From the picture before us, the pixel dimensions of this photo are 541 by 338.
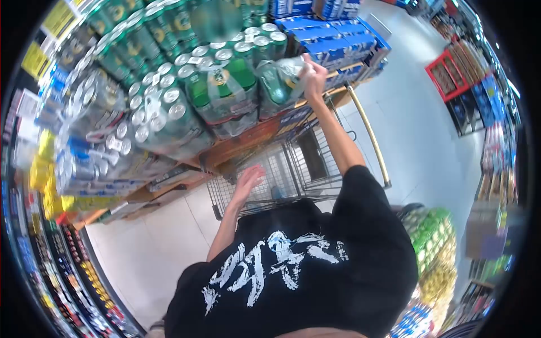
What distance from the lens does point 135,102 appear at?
423mm

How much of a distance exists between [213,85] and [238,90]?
72 mm

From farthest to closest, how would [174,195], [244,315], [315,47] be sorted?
[174,195] → [315,47] → [244,315]

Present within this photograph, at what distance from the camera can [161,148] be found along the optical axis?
0.498 metres

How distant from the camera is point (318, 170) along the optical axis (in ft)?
2.975

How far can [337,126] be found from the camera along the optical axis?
40.2 centimetres

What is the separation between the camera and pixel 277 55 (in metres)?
0.527

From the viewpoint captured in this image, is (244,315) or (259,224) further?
(259,224)

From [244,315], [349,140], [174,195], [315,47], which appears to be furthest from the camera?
[174,195]

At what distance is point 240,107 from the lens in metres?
0.520

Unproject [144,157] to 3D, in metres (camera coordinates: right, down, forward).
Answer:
(-0.412, -0.037, 0.489)

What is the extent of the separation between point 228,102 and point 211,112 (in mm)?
59

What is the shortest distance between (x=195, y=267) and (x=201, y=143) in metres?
0.463

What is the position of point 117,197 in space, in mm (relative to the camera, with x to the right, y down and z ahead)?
(-760, 155, 644)

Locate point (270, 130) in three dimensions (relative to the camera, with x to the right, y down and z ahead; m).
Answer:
(0.034, -0.211, 0.970)

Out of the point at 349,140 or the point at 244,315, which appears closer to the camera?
the point at 244,315

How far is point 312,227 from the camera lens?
46.6 centimetres

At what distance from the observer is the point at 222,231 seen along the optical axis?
0.470m

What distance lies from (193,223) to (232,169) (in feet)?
2.041

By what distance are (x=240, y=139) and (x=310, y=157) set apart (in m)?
0.393

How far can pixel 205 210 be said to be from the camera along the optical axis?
141.0 centimetres

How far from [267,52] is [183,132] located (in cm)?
39.0
